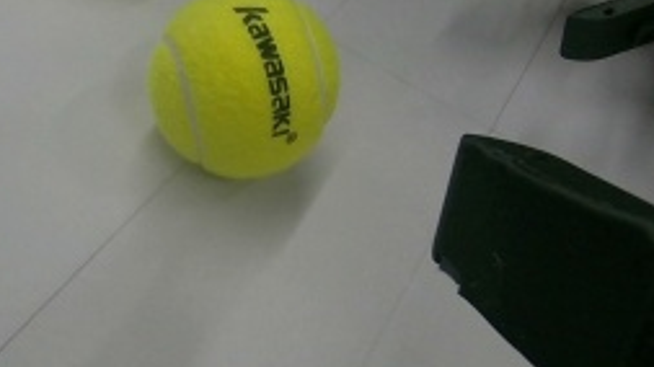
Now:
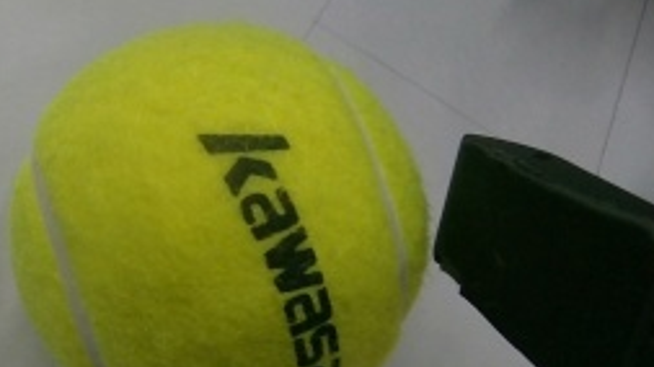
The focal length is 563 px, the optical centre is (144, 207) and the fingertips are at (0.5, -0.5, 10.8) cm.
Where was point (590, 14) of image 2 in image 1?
[503, 38]
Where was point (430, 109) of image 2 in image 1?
[384, 79]
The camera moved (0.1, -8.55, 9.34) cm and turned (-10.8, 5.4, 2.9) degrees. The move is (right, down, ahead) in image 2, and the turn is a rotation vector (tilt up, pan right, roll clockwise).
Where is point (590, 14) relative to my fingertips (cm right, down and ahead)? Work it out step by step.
In image 1: (503, 38)
Lens distortion: small
Without the rotation = (503, 38) rotated by (10.8, -5.4, -2.9) degrees = (445, -91)
Disparity in x = 445 − 590 = -145 px
Pixels from centre = 445 − 144 = 301 px
Depth = (focal length × move right − pixels from centre × move ahead) ÷ disparity = (563 × 0.1 − 301 × 9.34) ÷ (-145) = (56.3 − 2811.34) ÷ (-145) = -2755.04 ÷ (-145) = 19.0 cm
Right of the camera ≈ 15.2 cm
Down from the camera ≈ -6.6 cm
From the fingertips = (right, down, depth) − fingertips = (15.2, -6.6, 19.0) − (0.5, -0.5, 10.8) = (14.7, -6.1, 8.2) cm
If I closed now, would that point be between the fingertips? no
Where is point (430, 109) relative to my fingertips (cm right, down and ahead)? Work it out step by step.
In image 1: (384, 79)
Lens distortion: small
Without the rotation = (384, 79) rotated by (10.8, -5.4, -2.9) degrees = (327, -44)
Disparity in y = -44 − 109 = -153 px
Pixels from centre = -44 − 207 = -251 px
Depth = (focal length × move down − pixels from centre × move ahead) ÷ disparity = (563 × (-8.55) − (-251) × 9.34) ÷ (-153) = (-4813.65 − (-2344.34)) ÷ (-153) = -2469.31 ÷ (-153) = 16.1 cm
Right of the camera = (x − centre x) × depth ÷ focal length = (430 − 144) × 16.1 ÷ 563 = 8.2 cm
Down from the camera = (y − centre y) × depth ÷ focal length = (109 − 207) × 16.1 ÷ 563 = -2.8 cm
From the fingertips = (right, down, depth) − fingertips = (8.2, -2.8, 16.1) − (0.5, -0.5, 10.8) = (7.7, -2.3, 5.3) cm
If I closed now, would that point be between the fingertips? no
